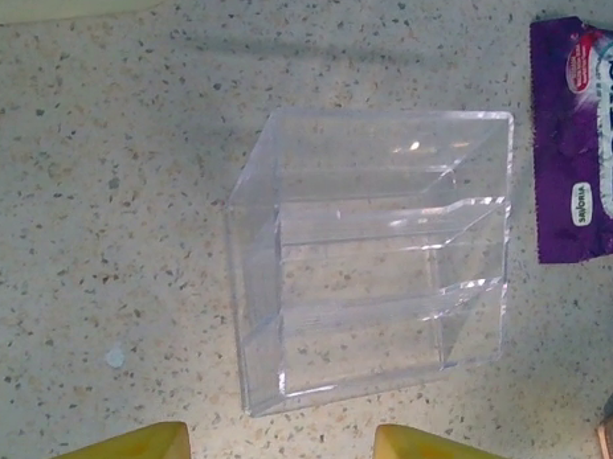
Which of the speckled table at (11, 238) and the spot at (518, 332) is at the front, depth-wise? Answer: The speckled table at (11, 238)
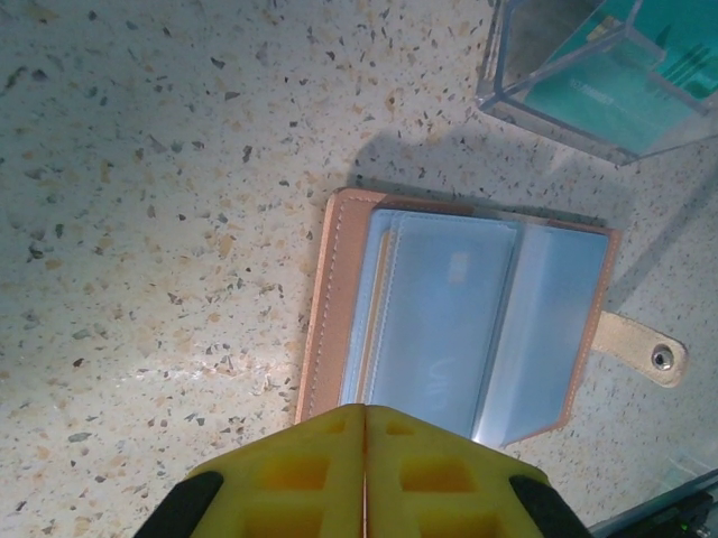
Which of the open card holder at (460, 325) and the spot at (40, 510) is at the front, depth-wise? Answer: The spot at (40, 510)
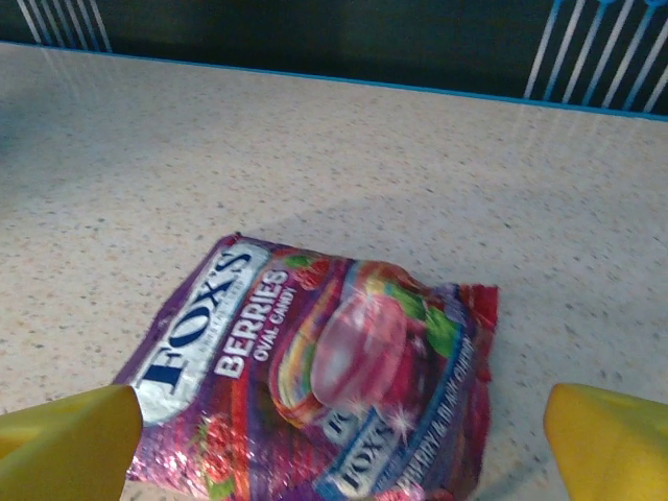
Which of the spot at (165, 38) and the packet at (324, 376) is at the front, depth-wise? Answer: The packet at (324, 376)
